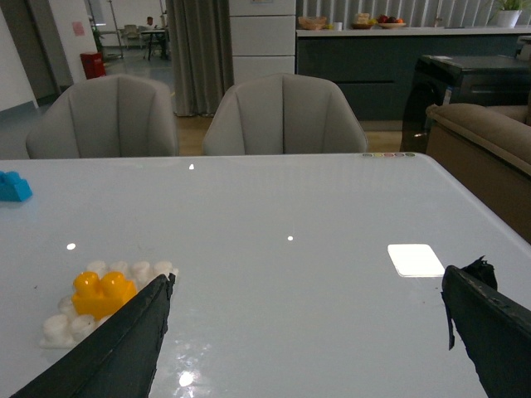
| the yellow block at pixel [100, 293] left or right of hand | left |
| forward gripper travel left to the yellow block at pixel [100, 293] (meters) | 0.197 |
